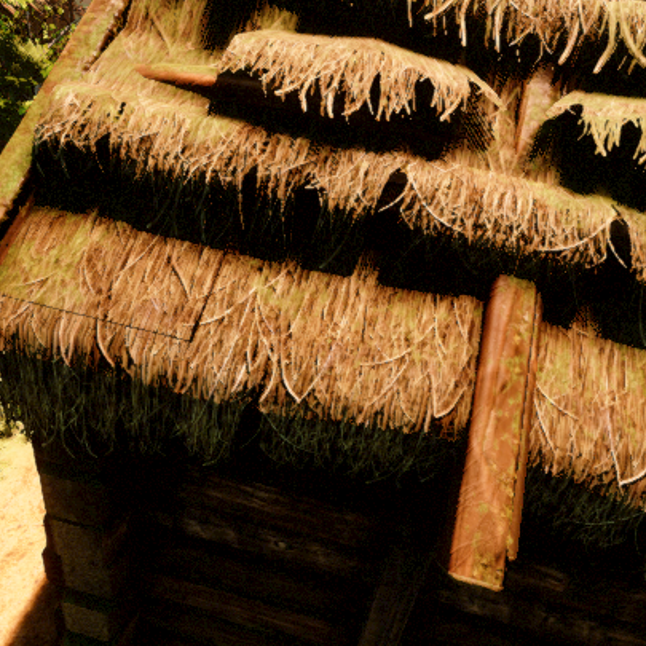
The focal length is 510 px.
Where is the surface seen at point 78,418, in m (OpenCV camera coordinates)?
(-1.00, 0.38, 2.22)

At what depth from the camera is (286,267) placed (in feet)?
6.73

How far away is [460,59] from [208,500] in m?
2.60

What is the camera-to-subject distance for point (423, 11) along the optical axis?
7.24ft

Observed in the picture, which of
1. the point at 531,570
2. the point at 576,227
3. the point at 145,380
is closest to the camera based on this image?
the point at 576,227

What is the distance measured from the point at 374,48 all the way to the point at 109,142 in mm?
1198

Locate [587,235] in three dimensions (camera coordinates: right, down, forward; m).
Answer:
(0.99, -0.33, 1.82)

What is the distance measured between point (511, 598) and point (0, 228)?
305 cm

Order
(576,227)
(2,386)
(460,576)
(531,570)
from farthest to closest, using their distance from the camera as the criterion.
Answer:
(531,570) > (2,386) > (576,227) > (460,576)

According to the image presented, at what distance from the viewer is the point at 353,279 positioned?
79.6 inches

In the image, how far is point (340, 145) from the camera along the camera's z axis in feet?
6.52

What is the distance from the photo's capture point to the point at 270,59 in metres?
1.99

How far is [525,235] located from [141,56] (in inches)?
73.7

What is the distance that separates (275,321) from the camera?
1.98 meters

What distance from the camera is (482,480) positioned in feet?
5.50

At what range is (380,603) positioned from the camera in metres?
2.95

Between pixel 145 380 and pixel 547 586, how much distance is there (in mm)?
2262

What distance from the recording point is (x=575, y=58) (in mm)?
2080

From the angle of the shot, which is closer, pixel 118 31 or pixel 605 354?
pixel 605 354

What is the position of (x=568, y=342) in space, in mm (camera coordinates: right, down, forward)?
(943, 68, 1906)

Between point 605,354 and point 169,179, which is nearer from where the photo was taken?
point 605,354

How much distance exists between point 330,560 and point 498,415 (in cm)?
172

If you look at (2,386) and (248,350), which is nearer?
(248,350)
